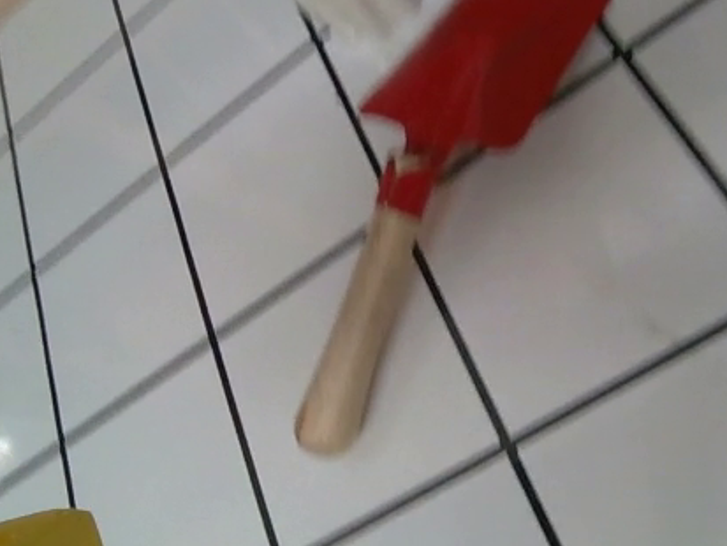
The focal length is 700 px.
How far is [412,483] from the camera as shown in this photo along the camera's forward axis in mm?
238

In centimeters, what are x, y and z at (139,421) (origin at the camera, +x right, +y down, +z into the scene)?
(-9.8, 6.6, 31.6)

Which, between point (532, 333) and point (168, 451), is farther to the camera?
point (168, 451)

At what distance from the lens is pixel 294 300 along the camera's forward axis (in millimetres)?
287

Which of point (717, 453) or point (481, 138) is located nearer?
point (717, 453)

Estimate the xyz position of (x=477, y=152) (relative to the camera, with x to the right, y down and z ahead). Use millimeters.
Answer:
(43, -45, 259)

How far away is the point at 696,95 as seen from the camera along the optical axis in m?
0.220

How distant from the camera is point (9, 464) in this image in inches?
14.00

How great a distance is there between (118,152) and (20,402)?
13.6cm

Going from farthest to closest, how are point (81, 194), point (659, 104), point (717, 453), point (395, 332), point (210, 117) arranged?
point (81, 194), point (210, 117), point (395, 332), point (659, 104), point (717, 453)

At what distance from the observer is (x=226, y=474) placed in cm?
28.2

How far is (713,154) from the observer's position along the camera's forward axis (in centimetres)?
21.2

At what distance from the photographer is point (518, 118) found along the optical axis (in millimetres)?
228

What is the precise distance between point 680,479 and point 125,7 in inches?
14.72

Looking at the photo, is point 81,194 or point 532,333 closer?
point 532,333

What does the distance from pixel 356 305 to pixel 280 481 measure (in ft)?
0.261

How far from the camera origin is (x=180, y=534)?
287 millimetres

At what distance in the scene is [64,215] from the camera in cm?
38.5

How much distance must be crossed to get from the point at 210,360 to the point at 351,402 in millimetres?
87

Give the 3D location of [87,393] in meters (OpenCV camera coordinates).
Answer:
(-0.130, 0.057, 0.339)

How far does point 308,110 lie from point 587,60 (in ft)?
0.404

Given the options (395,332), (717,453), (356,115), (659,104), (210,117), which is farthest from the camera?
(210,117)

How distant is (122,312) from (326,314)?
118 millimetres
